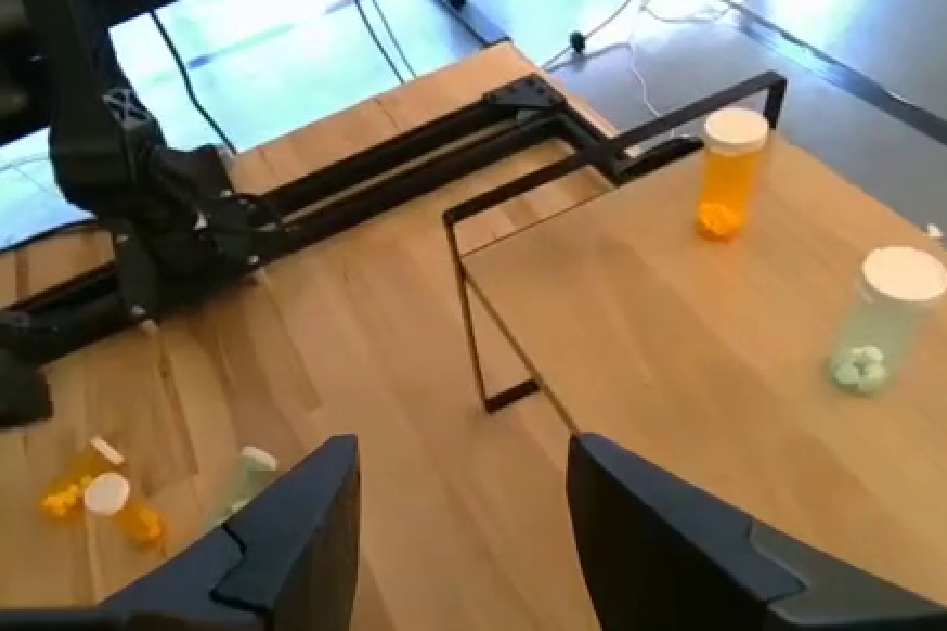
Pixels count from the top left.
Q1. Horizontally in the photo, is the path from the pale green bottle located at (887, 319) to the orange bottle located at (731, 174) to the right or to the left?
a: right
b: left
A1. b

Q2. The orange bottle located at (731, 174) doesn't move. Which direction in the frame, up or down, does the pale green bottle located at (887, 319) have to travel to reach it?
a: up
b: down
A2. a

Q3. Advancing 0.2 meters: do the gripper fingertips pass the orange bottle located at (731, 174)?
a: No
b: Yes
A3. a

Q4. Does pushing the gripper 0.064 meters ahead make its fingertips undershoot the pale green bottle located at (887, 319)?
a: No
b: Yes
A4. b

